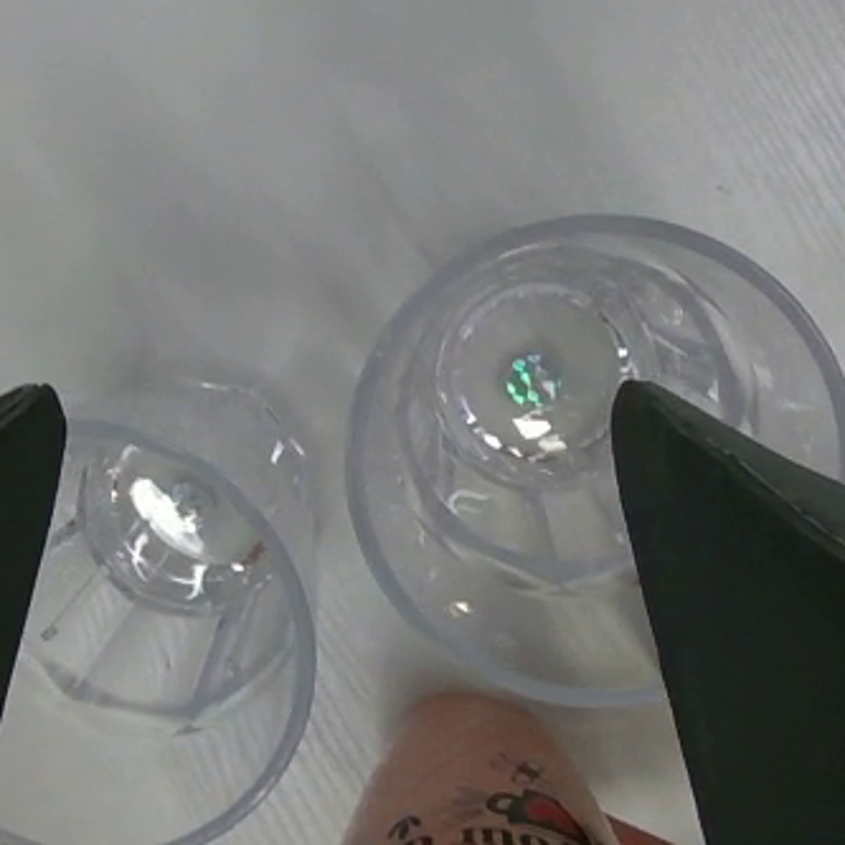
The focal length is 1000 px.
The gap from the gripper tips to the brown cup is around 10 centimeters.
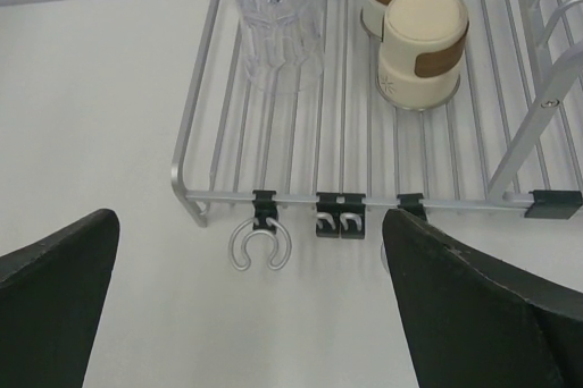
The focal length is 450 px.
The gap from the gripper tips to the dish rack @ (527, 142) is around 19 centimeters.
